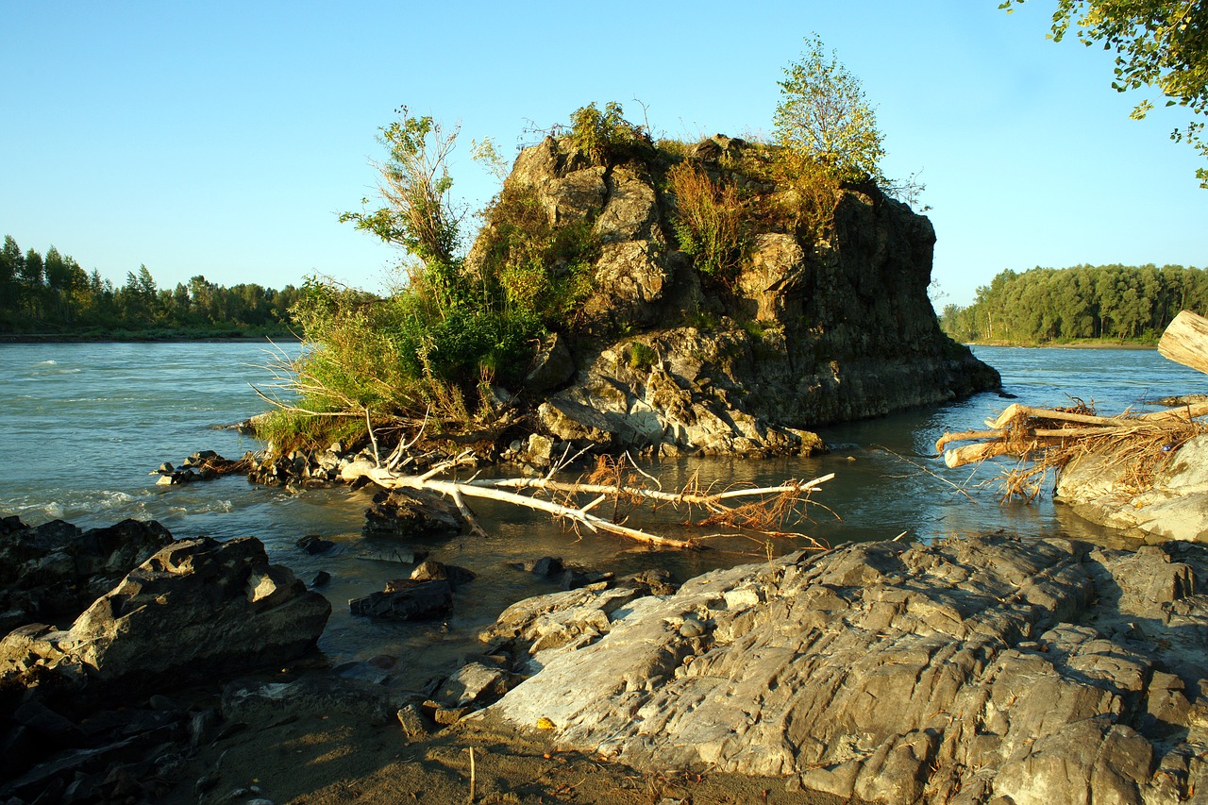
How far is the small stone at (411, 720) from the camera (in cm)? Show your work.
Endpoints: (403, 706), (422, 736)
Actual size ≈ 25.0 cm
Apparent size = sqrt((422 - 403)^2 + (736 - 706)^2) = 36 px
Focal length ≈ 750 px
Distance from the camera = focal length * actual size / apparent size = 750 * 25.0 / 36 = 520.8 cm
